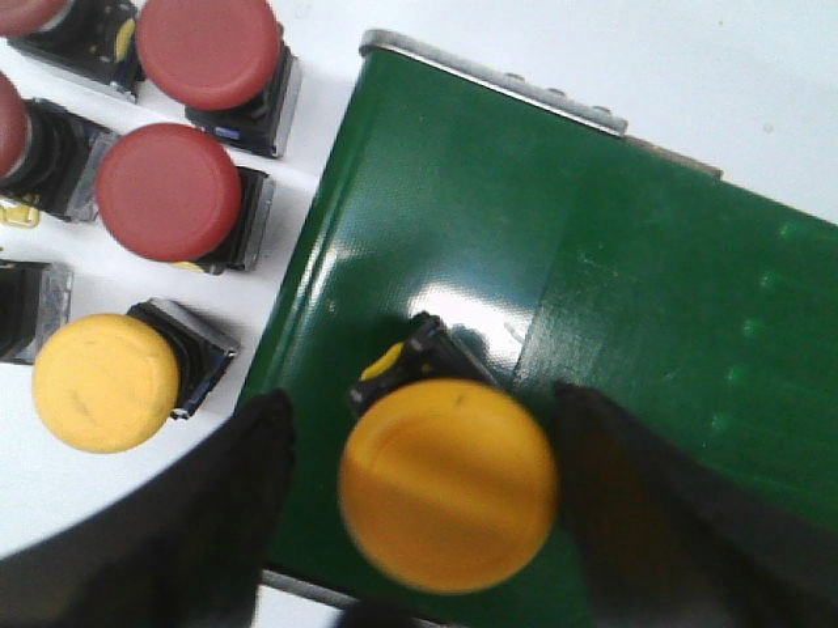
Before the grasp: does the red button seen at 166,182 fit within a 2 cm grip aperture? (Y/N)
Answer: N
From the camera, how far is the red button seen at 166,182? Answer in cm.
Answer: approximately 17.6 cm
I'd like to know the width of the yellow button seen at 106,380. Answer in cm.
Answer: approximately 3.8 cm
what is distance of the yellow button seen at 106,380 to the camera
Answer in cm.
Answer: approximately 17.5 cm
